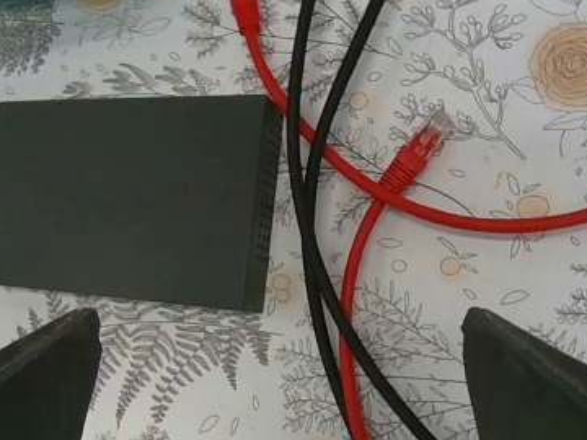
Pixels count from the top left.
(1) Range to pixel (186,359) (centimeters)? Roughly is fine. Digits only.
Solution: 31
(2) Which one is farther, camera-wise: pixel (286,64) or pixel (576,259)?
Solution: pixel (286,64)
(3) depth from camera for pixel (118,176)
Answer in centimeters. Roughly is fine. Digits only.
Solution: 31
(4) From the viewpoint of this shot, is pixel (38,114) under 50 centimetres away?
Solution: yes
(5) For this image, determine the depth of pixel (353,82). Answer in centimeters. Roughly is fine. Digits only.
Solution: 31
